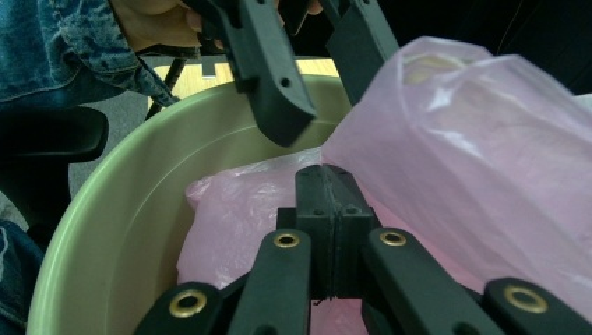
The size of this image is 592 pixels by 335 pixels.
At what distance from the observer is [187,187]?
176 mm

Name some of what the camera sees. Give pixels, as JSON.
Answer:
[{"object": "bag", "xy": [474, 140]}]

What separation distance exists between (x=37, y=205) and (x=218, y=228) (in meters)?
0.395

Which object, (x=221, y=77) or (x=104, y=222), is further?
(x=221, y=77)

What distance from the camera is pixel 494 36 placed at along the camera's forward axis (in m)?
1.402

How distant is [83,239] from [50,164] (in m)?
0.321

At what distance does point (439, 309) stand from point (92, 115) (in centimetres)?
44.1

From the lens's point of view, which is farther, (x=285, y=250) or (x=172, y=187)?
(x=172, y=187)

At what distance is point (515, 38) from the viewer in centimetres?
135.4

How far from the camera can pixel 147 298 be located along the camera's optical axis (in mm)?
151

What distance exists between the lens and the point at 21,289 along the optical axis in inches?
9.81

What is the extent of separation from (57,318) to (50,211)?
410 millimetres

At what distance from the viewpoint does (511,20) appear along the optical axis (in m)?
1.328

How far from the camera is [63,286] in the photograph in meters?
0.098

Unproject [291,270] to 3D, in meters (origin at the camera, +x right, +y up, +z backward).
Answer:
(-0.001, -0.020, -0.060)

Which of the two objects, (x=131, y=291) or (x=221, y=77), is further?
(x=221, y=77)

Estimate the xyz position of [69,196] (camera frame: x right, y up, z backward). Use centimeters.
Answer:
(-32.2, -4.1, -42.9)

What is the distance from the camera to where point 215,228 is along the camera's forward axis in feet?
0.471
